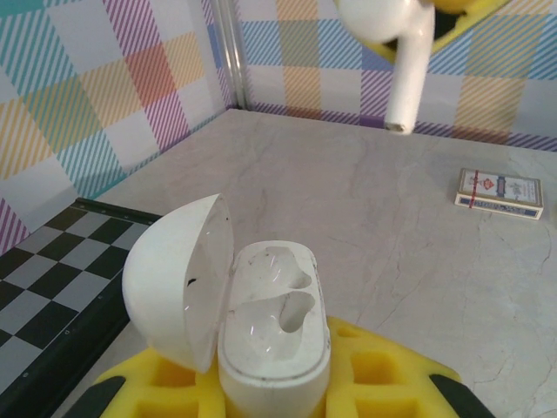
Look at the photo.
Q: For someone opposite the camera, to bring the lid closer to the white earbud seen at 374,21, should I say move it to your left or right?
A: Left
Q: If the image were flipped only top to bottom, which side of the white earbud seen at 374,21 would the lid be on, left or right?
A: Left
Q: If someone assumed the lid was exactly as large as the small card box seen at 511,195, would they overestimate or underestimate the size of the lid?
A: Overestimate
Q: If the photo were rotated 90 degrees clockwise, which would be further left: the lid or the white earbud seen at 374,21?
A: The lid
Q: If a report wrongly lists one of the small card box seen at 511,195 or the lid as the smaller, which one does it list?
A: The small card box
